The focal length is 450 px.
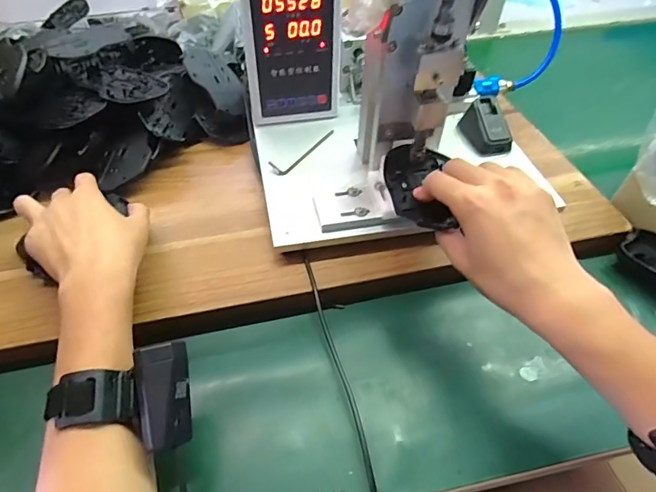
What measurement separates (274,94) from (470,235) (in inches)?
12.33

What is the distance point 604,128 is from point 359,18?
46.61 inches

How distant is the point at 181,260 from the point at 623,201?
1.554 feet

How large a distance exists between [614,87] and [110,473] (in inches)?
54.56

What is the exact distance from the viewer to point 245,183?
518mm

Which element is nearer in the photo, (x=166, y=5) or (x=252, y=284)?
(x=252, y=284)

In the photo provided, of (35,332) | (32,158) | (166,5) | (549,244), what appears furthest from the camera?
(166,5)

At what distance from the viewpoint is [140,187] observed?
1.691 feet

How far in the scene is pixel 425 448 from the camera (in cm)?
36.2

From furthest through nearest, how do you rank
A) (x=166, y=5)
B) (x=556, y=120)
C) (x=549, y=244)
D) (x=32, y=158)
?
(x=556, y=120)
(x=166, y=5)
(x=32, y=158)
(x=549, y=244)

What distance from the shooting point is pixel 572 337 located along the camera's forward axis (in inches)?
12.02

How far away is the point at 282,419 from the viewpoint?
0.370 m

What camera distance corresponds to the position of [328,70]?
526 millimetres

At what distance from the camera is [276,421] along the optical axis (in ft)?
1.210

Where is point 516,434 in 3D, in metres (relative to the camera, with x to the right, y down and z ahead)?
(0.156, 0.156, 0.382)

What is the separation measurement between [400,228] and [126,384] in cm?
27.9

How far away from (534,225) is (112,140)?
47.0 cm

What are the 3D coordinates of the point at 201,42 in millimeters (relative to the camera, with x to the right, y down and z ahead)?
(-208, -335, 716)

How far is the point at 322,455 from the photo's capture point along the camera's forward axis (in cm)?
35.5

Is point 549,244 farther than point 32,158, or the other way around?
point 32,158

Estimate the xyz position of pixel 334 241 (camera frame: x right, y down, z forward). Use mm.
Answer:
(6, -5, 444)

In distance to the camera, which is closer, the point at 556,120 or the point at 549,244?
the point at 549,244

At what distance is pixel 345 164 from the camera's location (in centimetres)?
50.7
